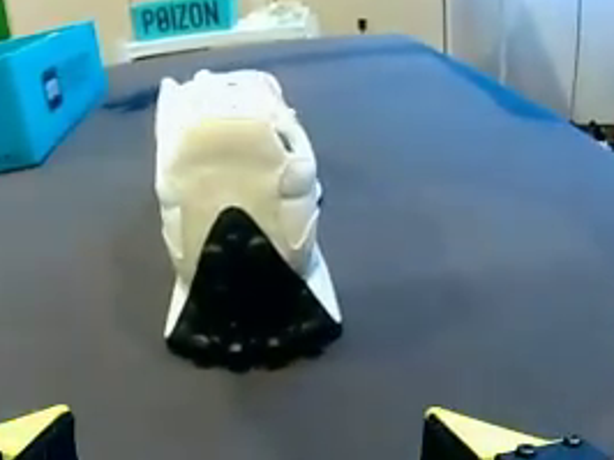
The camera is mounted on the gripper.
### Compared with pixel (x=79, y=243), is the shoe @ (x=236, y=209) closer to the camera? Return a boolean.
true

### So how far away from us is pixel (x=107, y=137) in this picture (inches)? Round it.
23 inches

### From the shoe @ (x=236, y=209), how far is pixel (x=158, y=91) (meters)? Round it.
0.65 meters

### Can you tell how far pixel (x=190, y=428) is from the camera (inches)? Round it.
8 inches

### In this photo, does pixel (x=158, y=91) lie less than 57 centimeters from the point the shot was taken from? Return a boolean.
false

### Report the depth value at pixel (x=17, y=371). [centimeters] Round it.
23 centimeters

